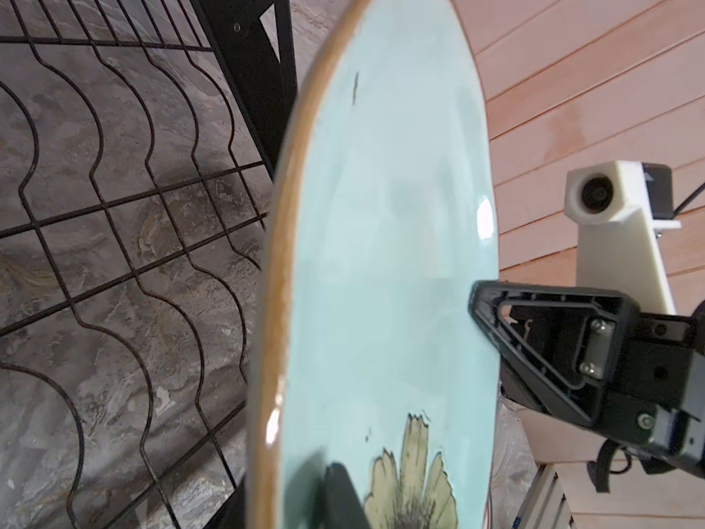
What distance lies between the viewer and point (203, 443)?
0.770 feet

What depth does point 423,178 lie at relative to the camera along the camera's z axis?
6.23 inches

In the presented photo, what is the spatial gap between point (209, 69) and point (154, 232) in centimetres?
15.3

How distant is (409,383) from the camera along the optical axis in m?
0.154

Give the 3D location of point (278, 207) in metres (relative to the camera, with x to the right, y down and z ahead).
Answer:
(-0.013, -0.009, 0.067)

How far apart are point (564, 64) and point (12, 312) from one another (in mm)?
706

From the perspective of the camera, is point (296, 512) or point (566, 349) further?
point (566, 349)

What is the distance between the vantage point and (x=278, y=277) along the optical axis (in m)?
0.065

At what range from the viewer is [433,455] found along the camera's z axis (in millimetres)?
167

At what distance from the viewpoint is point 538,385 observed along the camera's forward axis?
0.230 metres

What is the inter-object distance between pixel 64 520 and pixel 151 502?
42mm

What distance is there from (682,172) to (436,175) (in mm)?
567

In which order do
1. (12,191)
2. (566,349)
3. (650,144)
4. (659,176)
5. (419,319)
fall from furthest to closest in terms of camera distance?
1. (650,144)
2. (659,176)
3. (566,349)
4. (12,191)
5. (419,319)

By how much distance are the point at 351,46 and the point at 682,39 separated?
0.666 metres

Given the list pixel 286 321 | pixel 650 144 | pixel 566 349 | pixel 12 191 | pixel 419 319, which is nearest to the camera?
pixel 286 321

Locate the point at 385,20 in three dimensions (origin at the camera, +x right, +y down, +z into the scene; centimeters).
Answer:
(0.7, -5.6, 10.3)

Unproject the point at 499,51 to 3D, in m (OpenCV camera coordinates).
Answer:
(0.221, -0.308, 0.674)

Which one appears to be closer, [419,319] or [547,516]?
[419,319]

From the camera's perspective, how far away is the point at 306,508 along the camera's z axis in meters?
0.076

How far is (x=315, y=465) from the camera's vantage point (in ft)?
0.273

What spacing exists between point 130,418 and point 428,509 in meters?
0.154

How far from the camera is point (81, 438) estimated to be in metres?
0.189

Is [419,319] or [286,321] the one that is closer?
[286,321]
